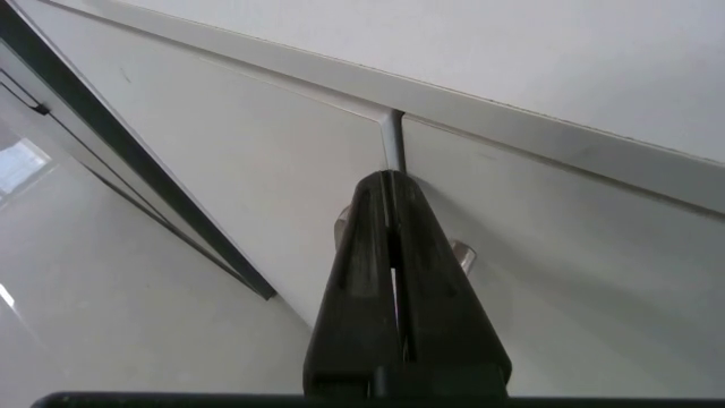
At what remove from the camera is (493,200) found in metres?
0.12

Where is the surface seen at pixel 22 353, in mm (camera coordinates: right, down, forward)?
(-977, 439, 1078)

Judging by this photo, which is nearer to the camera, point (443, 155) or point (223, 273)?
point (443, 155)

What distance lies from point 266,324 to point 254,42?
956mm

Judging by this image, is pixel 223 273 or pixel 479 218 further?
pixel 223 273

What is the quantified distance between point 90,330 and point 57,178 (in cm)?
75.1

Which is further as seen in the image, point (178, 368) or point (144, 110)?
point (178, 368)

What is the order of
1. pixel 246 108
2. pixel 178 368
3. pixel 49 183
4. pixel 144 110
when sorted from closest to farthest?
pixel 246 108 → pixel 144 110 → pixel 178 368 → pixel 49 183

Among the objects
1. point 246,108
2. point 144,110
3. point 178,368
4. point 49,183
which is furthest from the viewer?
point 49,183

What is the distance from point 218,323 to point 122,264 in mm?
429

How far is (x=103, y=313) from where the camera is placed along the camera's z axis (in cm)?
109.5

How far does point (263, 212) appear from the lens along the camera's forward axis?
27.3 centimetres

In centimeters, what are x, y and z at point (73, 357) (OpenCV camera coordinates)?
(-80.1, 43.6, 103.8)

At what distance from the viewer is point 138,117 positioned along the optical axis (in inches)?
10.92

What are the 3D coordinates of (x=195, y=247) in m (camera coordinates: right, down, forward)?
(-0.502, 0.139, 1.142)

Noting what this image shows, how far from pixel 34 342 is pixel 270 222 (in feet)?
4.14

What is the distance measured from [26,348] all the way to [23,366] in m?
0.05

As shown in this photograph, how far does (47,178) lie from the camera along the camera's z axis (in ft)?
4.89

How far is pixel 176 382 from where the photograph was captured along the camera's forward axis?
94.1cm

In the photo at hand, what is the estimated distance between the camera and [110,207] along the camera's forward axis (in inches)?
52.23

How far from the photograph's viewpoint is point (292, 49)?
0.11 metres

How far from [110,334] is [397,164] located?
123.8cm

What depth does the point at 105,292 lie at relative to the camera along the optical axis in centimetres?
113.4
